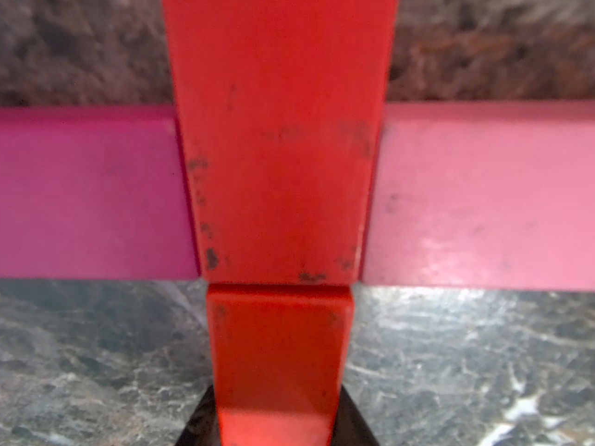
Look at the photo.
Of the red block at pixel (279, 329) and the pink block at pixel (526, 196), the fingers are closer to the red block.
